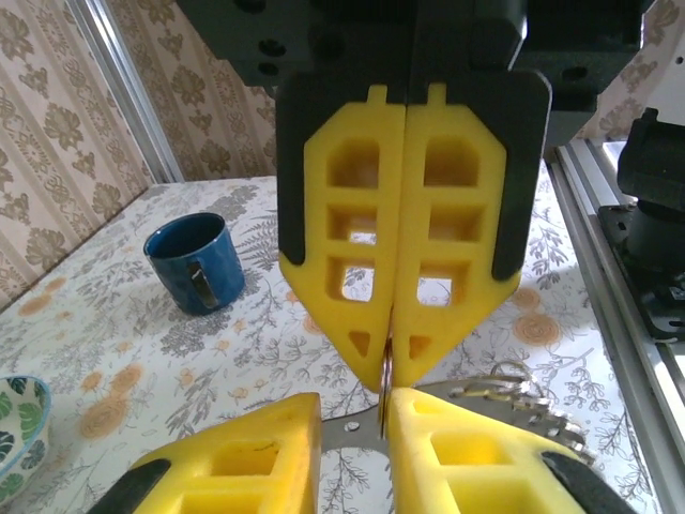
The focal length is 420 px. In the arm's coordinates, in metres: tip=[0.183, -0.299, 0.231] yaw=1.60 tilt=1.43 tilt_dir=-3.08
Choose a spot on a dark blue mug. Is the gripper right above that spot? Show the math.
Dark blue mug: pixel (206, 283)
Spot straight below the gripper: below the image
Error right in the image: about -0.172 m
Error up in the image: about 0.267 m
Image right, in the arm's axes = (cos(yaw), sin(yaw)) = (cos(1.60), sin(1.60)) = (-0.029, 1.000)
Image up, in the arm's axes = (-sin(yaw), cos(yaw)) = (-1.000, -0.029)
Move = error right * image right + error up * image up = -0.172 * (-0.029, 1.000) + 0.267 * (-1.000, -0.029) = (-0.262, -0.180) m
Target = tip + move = (0.183, -0.299) + (-0.262, -0.180) = (-0.079, -0.479) m
Distance to move = sqrt((-0.262)^2 + (-0.180)^2) = 0.318 m
Lined up (within 0.02 m)? 0.318 >= 0.02, so no
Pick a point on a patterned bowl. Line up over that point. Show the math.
Patterned bowl: pixel (25, 395)
Spot straight below the gripper: below the image
Error right in the image: about -0.323 m
Error up in the image: about 0.173 m
Image right, in the arm's axes = (cos(yaw), sin(yaw)) = (cos(1.60), sin(1.60)) = (-0.029, 1.000)
Image up, in the arm's axes = (-sin(yaw), cos(yaw)) = (-1.000, -0.029)
Move = error right * image right + error up * image up = -0.323 * (-0.029, 1.000) + 0.173 * (-1.000, -0.029) = (-0.164, -0.328) m
Target = tip + move = (0.183, -0.299) + (-0.164, -0.328) = (0.019, -0.627) m
Distance to move = sqrt((-0.164)^2 + (-0.328)^2) = 0.367 m
Lined up to begin with (within 0.02 m)? 0.367 >= 0.02, so no
